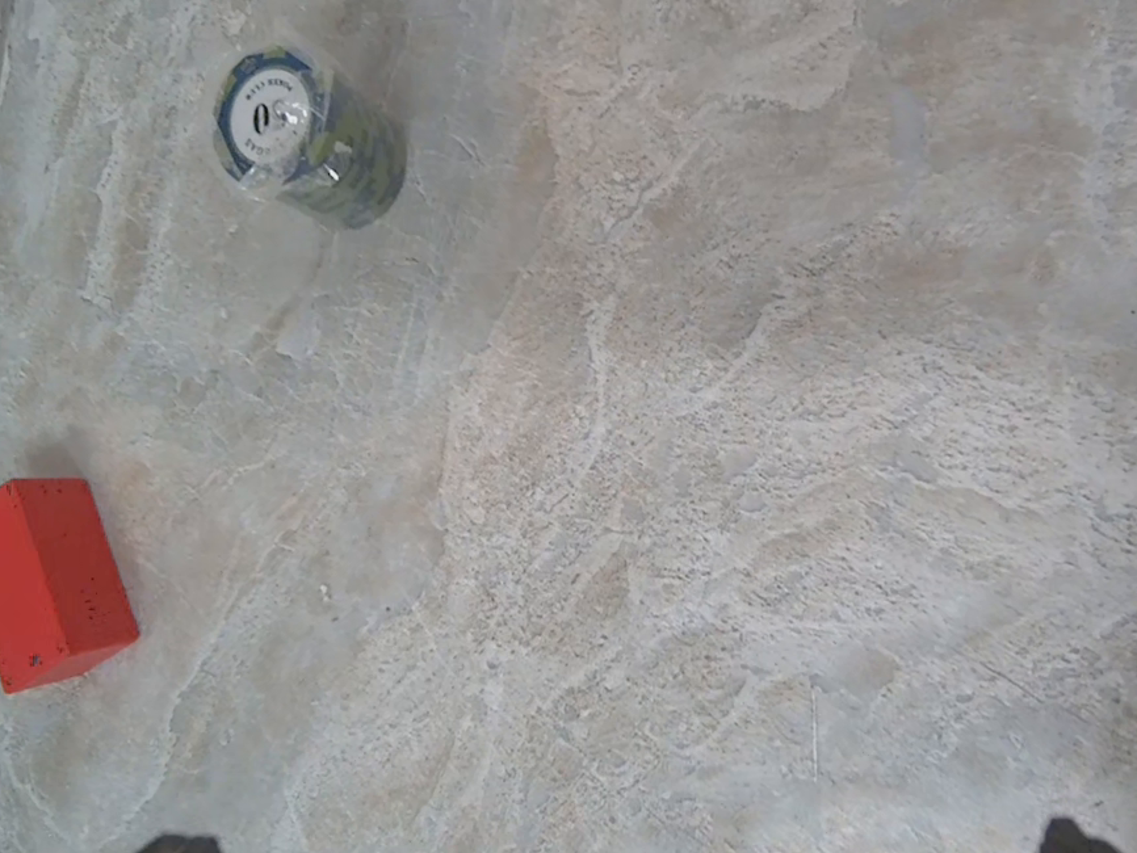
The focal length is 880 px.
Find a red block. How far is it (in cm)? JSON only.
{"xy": [43, 583], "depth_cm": 27.3}
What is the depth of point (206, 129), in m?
0.307
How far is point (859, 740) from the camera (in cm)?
23.7
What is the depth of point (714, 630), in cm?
24.9
